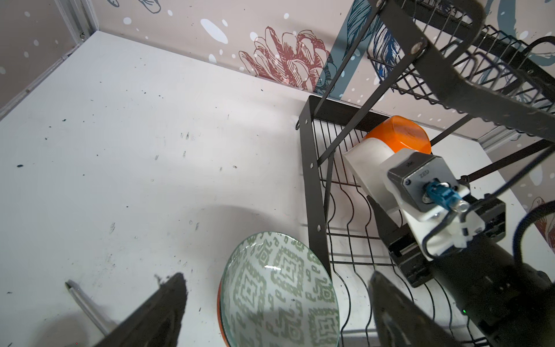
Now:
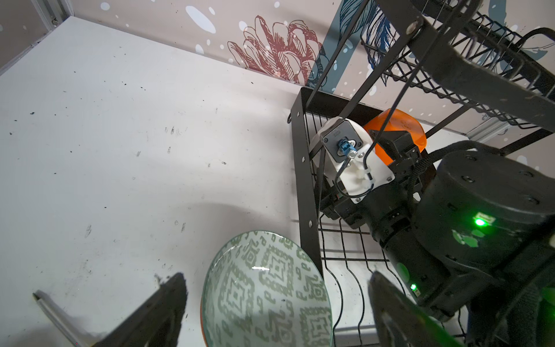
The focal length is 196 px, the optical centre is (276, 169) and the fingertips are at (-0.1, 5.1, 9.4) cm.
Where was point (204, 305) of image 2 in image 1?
[223, 294]
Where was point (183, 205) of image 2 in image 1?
[196, 206]
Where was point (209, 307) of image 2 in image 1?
[226, 297]
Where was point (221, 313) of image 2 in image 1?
[235, 306]
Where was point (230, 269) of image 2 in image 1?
[245, 265]
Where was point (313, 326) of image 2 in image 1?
[321, 325]
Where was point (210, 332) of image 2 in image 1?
[227, 318]
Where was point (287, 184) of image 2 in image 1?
[295, 188]
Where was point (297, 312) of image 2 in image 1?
[306, 312]
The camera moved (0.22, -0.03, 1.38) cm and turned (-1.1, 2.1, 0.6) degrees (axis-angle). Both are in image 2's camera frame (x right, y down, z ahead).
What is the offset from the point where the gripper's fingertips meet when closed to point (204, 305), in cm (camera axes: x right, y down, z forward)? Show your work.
In image 1: (223, 294)
Lens distortion: small, but non-square pixels can throw off triangulation
Depth by eye: about 16.3 cm
Right of the camera: about -6.0 cm
Down from the camera: about 10.6 cm
From the fingertips = (right, down, depth) - fingertips = (-6.0, 10.6, 16.3) - (-0.1, 5.1, 9.4) = (-5.9, 5.5, 6.9) cm
Is that point where the fingertips would close? no
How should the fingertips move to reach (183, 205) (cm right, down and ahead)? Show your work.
In image 1: (196, 206)
Lens distortion: small
Corrected for the turn = (196, 206) rotated by (1.1, -2.1, -0.6) degrees = (188, 204)
Parallax in x = 188 - 183 = 5 px, too small to triangulate
Depth by eye: about 26.8 cm
Right of the camera: about -12.8 cm
Down from the camera: about 4.6 cm
From the fingertips = (right, down, depth) - fingertips = (-12.8, 4.6, 26.8) - (-0.1, 5.1, 9.4) = (-12.7, -0.5, 17.4) cm
Is that point where the fingertips would close? no
